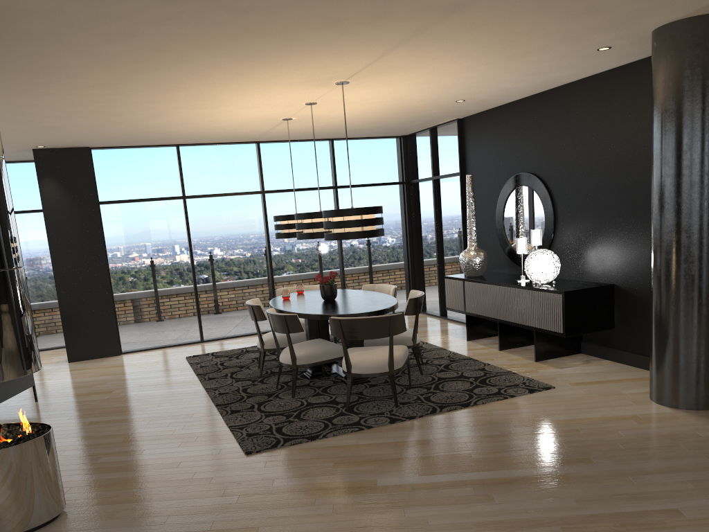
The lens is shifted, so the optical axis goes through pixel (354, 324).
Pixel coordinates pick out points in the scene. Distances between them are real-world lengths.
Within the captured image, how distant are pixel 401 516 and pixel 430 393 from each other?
2185mm

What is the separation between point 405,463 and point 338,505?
666 millimetres

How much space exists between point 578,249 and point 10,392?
576 centimetres

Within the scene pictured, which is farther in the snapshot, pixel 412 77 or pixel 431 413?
pixel 412 77

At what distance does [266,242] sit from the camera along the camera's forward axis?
887 centimetres

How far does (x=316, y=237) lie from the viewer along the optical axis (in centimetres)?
603

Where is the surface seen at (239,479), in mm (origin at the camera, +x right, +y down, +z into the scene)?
(-742, 1004, 3960)

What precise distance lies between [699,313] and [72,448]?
190 inches

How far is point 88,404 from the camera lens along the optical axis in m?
5.99

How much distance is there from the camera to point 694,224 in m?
4.29

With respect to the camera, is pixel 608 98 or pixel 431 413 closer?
pixel 431 413

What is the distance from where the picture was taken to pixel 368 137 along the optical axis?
9.13m

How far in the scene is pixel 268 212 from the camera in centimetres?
882

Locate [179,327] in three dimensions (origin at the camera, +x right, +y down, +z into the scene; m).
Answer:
(-2.46, 0.05, 8.61)

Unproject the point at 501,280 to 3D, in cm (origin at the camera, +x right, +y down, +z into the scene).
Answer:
(165, -50, 685)

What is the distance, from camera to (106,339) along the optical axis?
818 centimetres

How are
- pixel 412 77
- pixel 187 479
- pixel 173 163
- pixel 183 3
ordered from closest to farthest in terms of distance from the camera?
1. pixel 183 3
2. pixel 187 479
3. pixel 412 77
4. pixel 173 163

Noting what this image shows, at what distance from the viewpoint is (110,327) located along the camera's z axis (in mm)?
8177

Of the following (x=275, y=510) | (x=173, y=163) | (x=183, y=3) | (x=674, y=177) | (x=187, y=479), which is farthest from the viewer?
(x=173, y=163)

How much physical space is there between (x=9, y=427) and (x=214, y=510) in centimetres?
126

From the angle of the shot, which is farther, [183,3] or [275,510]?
[275,510]

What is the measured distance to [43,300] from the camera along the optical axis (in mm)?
9010

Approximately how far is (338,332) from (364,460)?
130cm
